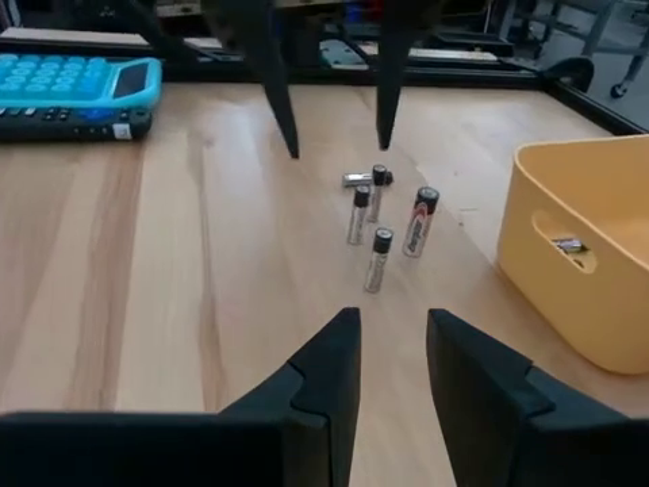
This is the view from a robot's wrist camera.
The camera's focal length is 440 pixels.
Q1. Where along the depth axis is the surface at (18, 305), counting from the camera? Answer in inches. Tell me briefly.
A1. The camera is separated from the surface at (18, 305) by 9.5 inches.

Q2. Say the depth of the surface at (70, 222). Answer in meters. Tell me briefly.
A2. In this image, the depth of the surface at (70, 222) is roughly 0.297 meters.

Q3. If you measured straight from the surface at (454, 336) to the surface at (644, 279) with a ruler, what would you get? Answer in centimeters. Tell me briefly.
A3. Measured point to point, the surface at (454, 336) and the surface at (644, 279) are 15.4 centimeters apart.

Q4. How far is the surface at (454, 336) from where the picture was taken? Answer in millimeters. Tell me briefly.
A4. The range from the camera to the surface at (454, 336) is 85 millimeters.

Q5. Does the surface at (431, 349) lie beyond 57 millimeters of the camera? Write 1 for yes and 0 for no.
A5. 1

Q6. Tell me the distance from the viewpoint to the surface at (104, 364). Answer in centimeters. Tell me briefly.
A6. Looking through the camera, the surface at (104, 364) is about 21.6 centimeters away.

